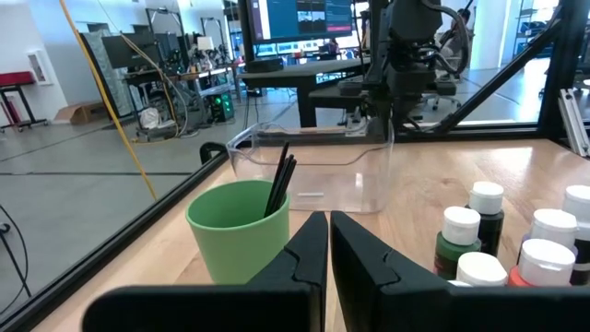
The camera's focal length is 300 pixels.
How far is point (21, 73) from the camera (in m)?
5.03
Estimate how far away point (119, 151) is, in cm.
388.8
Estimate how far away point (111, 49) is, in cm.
391.1
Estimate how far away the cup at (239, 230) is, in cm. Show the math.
Real size ~ 7.2 cm
Endpoints: (199, 247), (288, 211)
Apparent size = sqrt((288 - 199)**2 + (247 - 211)**2) = 96 px
Distance from the camera = focal length * real size / apparent size = 300 * 7.2 / 96 = 22.5 cm
